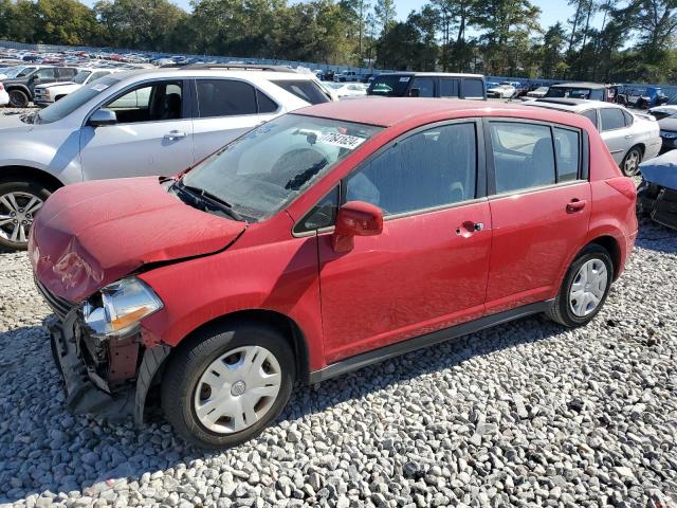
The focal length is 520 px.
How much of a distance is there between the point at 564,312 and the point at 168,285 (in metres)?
3.04

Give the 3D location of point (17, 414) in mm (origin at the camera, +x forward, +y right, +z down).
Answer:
(2898, -1782, 889)

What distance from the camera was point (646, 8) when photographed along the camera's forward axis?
6091 cm

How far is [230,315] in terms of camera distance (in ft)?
8.30

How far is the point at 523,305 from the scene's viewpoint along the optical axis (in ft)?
12.2

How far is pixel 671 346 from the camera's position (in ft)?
13.2

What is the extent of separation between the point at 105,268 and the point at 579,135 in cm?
337

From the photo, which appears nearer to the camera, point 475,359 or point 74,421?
point 74,421

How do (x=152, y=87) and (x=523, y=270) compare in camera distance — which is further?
(x=152, y=87)

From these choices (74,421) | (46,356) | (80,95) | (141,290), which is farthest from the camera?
(80,95)

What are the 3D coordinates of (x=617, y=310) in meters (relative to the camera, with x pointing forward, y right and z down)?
(4.62, 2.46, 0.50)

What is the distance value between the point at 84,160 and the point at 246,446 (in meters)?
3.97

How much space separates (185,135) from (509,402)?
4.48 meters

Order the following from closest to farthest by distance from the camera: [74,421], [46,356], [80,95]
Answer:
[74,421] < [46,356] < [80,95]

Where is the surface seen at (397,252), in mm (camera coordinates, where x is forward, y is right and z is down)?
(2908, 327, -9)

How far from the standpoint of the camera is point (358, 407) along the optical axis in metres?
3.11

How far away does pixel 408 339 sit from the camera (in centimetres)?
317

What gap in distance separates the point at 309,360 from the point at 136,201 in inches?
53.7

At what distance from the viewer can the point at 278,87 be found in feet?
21.2

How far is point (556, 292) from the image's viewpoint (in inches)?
153

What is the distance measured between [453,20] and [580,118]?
82020mm

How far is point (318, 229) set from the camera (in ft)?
8.87
